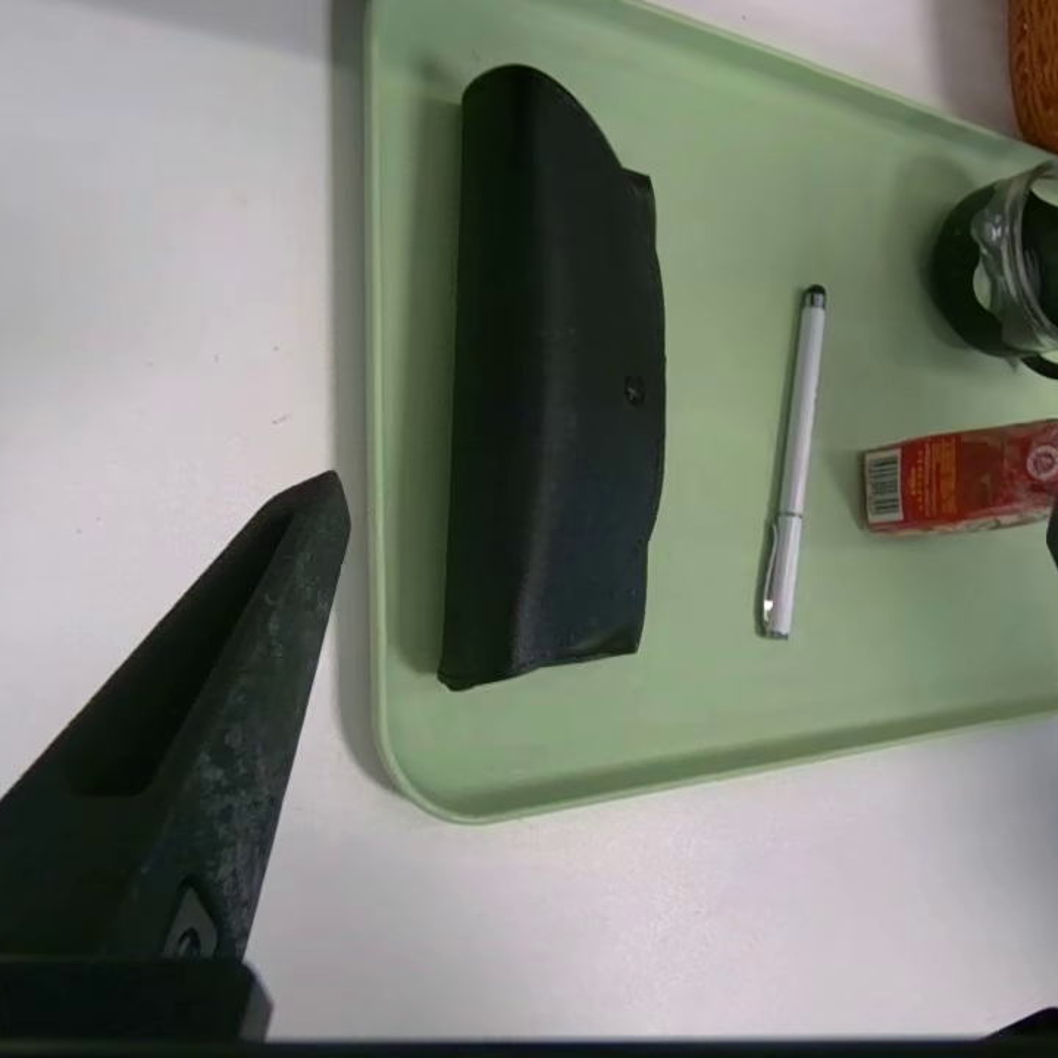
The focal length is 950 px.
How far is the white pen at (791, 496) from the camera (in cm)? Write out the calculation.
Actual size: about 13.7 cm
Edges: (773, 638), (820, 287)
Apparent size = sqrt((820 - 773)^2 + (638 - 287)^2) = 354 px
Distance = focal length * actual size / apparent size = 950 * 13.7 / 354 = 36.8 cm
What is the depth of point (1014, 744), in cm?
43.9
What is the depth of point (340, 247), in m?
0.274
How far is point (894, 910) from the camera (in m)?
0.389
